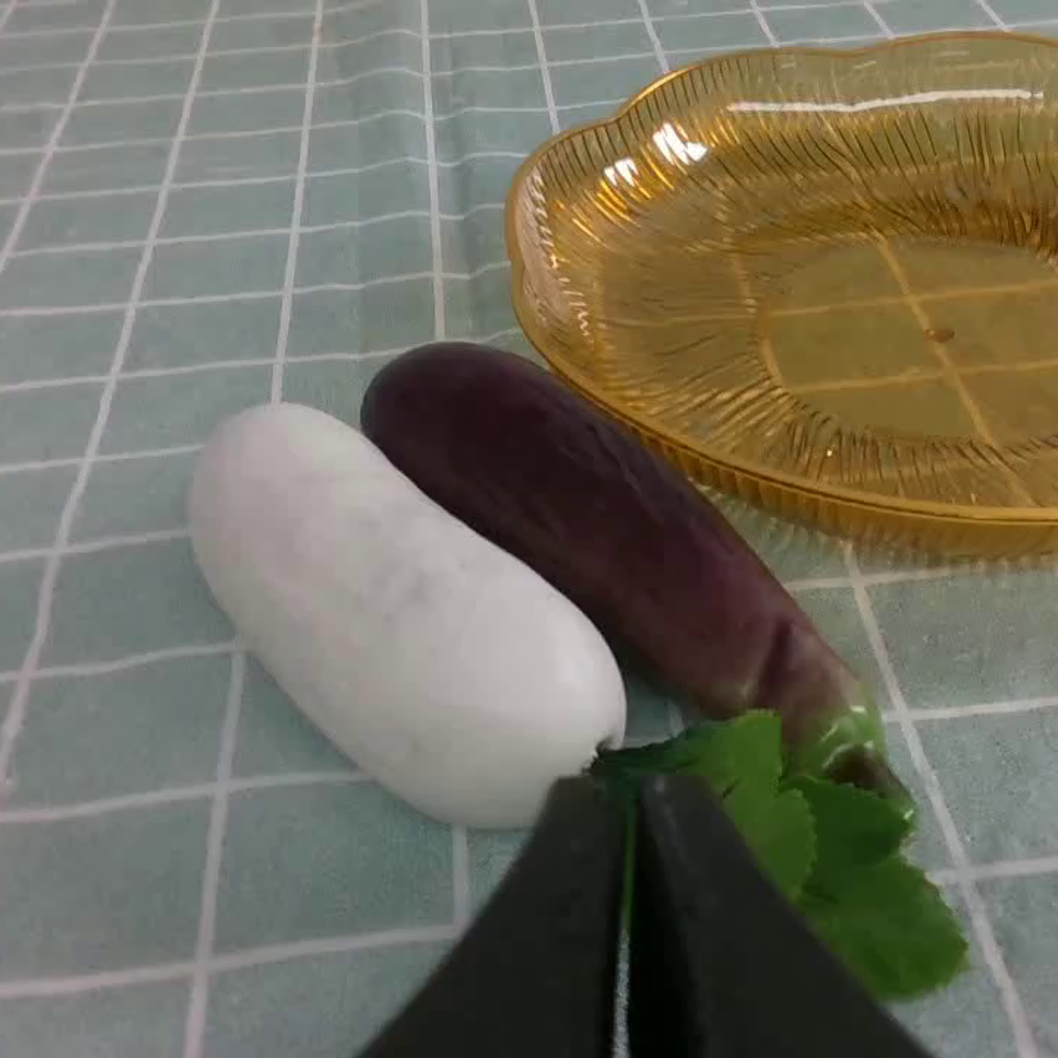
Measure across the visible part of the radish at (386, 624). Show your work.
Real span ≈ 4.6 cm
Edges: (311, 719), (465, 526)
Span in pixels = √((465 − 311)² + (719 − 526)²) = 247 px
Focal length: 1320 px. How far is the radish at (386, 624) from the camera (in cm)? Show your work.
Depth = focal length × real span / span in pixels = 1320 × 4.6 / 247 = 24.6 cm
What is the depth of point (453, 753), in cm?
23.1
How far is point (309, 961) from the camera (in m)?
0.242
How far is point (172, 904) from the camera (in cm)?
25.2
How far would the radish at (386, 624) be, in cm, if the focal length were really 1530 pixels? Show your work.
Depth = focal length × real span / span in pixels = 1530 × 4.6 / 247 = 28.5 cm
